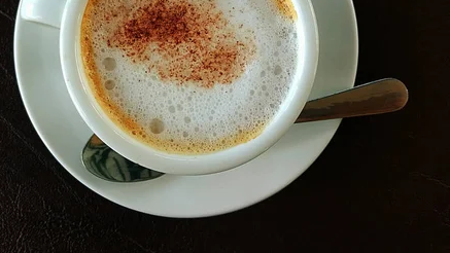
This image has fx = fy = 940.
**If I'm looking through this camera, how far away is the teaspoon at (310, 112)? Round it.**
Around 40 cm.

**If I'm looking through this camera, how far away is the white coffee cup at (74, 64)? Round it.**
Around 38 cm.

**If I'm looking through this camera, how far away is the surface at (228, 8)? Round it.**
Around 39 cm.

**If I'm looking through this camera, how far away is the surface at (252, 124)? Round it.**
Around 39 cm.

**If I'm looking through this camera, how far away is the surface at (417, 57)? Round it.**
Around 44 cm.

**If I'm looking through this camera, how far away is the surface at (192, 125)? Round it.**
Around 39 cm.

